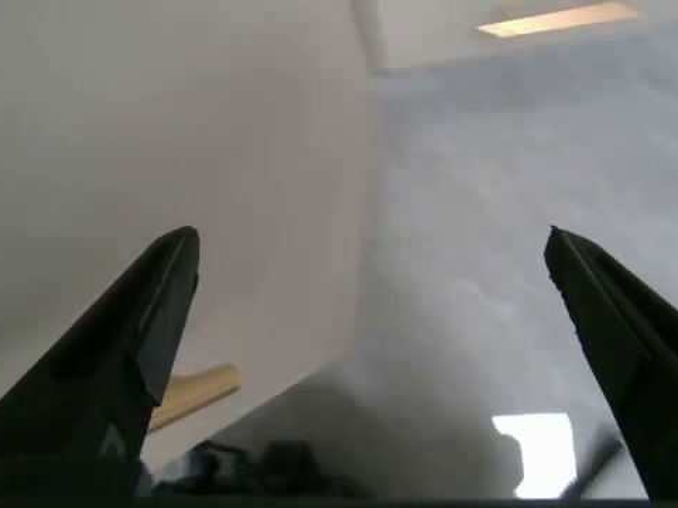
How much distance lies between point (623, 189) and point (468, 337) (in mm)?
331

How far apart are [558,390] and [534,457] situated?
0.340 feet

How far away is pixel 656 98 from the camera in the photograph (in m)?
0.711

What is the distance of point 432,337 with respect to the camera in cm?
71.2

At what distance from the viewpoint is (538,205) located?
0.719 metres

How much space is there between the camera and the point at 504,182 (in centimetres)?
73.5

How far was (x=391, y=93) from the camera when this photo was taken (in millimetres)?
788

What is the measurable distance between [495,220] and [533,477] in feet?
1.256

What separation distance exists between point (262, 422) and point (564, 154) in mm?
653

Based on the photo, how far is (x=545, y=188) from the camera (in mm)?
721

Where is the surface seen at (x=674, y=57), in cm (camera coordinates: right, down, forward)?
(52.6, -30.9, 71.2)

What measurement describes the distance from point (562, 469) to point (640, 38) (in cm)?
67.8

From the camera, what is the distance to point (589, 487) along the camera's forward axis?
641 millimetres

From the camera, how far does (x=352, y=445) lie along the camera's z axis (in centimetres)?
72.4

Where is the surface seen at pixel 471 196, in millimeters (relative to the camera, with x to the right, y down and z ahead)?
(213, -92, 740)

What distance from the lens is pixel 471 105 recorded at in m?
0.762

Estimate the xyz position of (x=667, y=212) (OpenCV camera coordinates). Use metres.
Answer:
(0.494, -0.063, 0.685)

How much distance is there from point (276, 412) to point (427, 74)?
626mm
